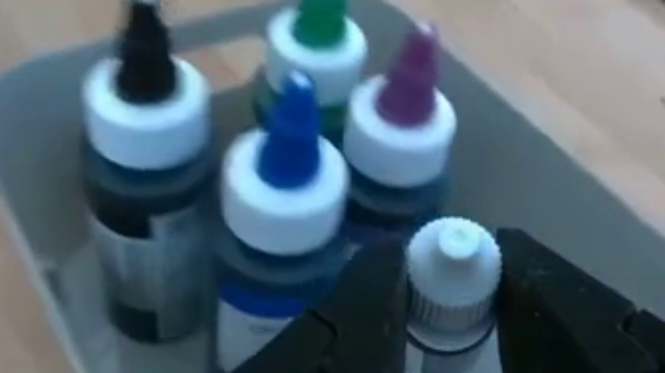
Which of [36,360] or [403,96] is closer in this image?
[403,96]

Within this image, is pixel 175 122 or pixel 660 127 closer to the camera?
pixel 175 122

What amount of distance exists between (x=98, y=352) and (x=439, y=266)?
15.6 centimetres

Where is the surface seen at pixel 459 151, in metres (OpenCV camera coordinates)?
(0.044, -0.012, 0.217)

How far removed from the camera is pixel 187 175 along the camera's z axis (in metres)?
0.165

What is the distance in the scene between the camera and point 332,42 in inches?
6.61

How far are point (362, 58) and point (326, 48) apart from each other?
0.41 inches

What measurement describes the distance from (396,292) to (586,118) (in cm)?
27.6

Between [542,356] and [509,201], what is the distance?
5.23 inches

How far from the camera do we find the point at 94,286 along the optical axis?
8.98 inches

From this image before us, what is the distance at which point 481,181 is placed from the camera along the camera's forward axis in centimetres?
21.3

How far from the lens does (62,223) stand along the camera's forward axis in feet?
0.746

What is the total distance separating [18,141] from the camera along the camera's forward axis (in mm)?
198

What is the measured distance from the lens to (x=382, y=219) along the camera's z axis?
0.522ft

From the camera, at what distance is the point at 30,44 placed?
308 mm

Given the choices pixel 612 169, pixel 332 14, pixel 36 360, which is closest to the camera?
pixel 332 14

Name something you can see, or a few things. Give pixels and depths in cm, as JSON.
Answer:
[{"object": "small white-capped bottle", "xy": [447, 278], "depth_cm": 9.2}]

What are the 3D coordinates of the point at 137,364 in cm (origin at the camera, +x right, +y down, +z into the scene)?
(-6.1, 5.6, 21.2)
